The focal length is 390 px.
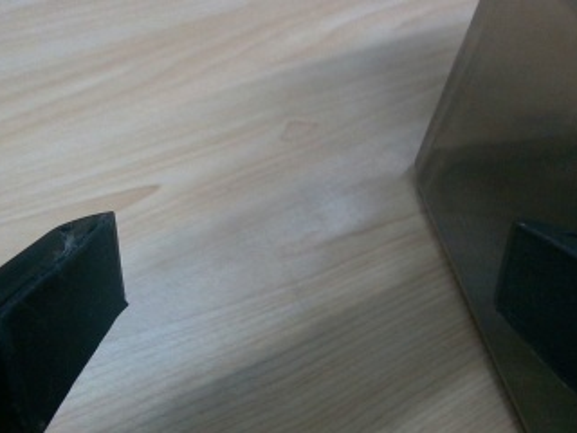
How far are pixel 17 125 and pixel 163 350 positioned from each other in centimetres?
13.4

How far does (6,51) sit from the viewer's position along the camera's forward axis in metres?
0.205

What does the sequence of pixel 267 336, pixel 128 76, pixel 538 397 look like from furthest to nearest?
pixel 128 76 > pixel 267 336 > pixel 538 397

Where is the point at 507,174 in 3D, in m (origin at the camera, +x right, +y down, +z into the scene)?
(0.066, -0.013, 0.120)

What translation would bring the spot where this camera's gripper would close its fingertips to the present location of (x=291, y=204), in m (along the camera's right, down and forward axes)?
(-0.004, -0.012, 0.061)

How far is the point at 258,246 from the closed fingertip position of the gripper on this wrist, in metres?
0.053

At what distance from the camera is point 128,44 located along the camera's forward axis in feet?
0.707

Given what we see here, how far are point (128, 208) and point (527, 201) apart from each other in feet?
0.479

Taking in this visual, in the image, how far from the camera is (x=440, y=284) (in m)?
0.162

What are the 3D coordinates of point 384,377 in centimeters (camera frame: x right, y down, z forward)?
(3.4, 5.8, 14.2)

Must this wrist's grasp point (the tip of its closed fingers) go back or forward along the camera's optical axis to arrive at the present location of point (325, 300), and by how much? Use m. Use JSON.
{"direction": "forward", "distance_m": 0.041}

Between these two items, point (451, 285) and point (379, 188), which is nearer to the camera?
point (451, 285)

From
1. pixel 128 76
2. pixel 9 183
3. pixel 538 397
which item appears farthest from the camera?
pixel 128 76

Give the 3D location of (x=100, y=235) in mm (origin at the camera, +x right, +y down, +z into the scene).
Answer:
(-41, 4, 83)

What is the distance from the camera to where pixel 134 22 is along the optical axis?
0.225 metres

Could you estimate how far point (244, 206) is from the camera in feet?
0.561

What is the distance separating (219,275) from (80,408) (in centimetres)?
6.5

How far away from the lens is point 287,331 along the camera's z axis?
0.147 m

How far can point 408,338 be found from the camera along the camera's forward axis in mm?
149

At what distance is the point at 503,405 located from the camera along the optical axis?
141 mm

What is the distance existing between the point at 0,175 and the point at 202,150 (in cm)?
9.0

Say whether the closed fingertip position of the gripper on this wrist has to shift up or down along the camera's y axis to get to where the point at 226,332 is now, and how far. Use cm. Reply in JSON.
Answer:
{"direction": "down", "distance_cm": 3.7}

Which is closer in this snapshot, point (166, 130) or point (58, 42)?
point (166, 130)

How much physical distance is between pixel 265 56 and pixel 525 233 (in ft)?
0.585

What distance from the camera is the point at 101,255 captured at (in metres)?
0.083

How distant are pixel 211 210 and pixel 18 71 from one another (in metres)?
0.136
